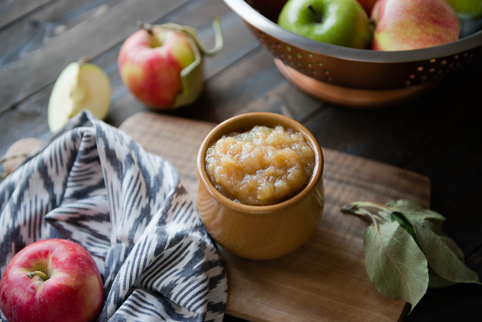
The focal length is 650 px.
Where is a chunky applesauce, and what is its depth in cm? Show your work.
Pixel: (260, 165)
Edge pixels: (207, 169), (315, 161)
Span in pixels = sqrt((315 - 207)^2 + (169 - 161)^2) = 108 px
Actual span ≈ 7.7 cm
Depth = focal length * actual span / span in pixels = 650 * 7.7 / 108 = 46.3 cm
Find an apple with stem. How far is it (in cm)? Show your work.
Pixel: (164, 63)
Edge pixels: (124, 83), (221, 36)
Span in pixels = sqrt((221 - 124)^2 + (83 - 36)^2) = 108 px
Actual span ≈ 10.3 cm
Depth = focal length * actual span / span in pixels = 650 * 10.3 / 108 = 62.0 cm
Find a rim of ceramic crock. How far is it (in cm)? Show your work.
Pixel: (261, 118)
Edge pixels: (197, 165), (323, 160)
Span in pixels = sqrt((323 - 197)^2 + (165 - 160)^2) = 126 px
Actual span ≈ 9.1 cm
Depth = focal length * actual span / span in pixels = 650 * 9.1 / 126 = 46.9 cm
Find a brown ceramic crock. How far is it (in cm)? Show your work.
Pixel: (260, 218)
Edge pixels: (249, 113), (268, 258)
Span in pixels = sqrt((268 - 249)^2 + (258 - 113)^2) = 146 px
Actual span ≈ 10.7 cm
Depth = focal length * actual span / span in pixels = 650 * 10.7 / 146 = 47.6 cm
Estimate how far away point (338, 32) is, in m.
0.543
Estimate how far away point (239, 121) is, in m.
0.495
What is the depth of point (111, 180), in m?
0.531
